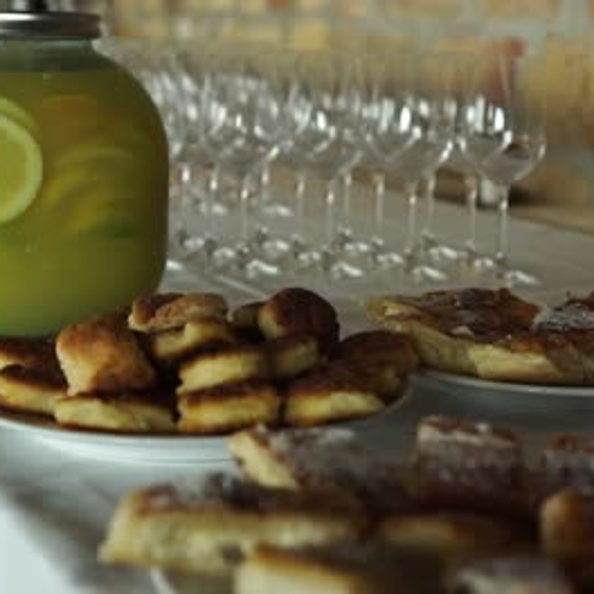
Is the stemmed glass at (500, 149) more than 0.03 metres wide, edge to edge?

yes

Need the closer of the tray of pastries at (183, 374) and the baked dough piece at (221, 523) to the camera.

the baked dough piece

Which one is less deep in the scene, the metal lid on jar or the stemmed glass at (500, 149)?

the metal lid on jar

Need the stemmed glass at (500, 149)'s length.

0.20 metres

